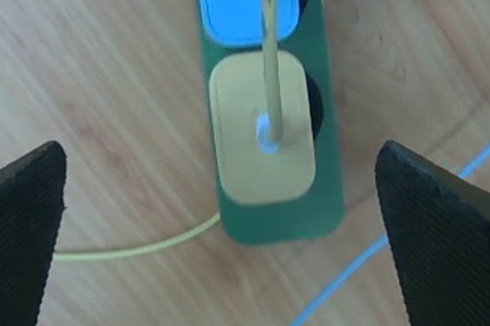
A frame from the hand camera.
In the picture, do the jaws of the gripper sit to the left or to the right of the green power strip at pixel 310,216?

left

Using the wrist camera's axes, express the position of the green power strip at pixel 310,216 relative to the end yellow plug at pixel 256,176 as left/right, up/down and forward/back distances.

right: 2.1 cm / down: 2.1 cm / forward: 3.9 cm

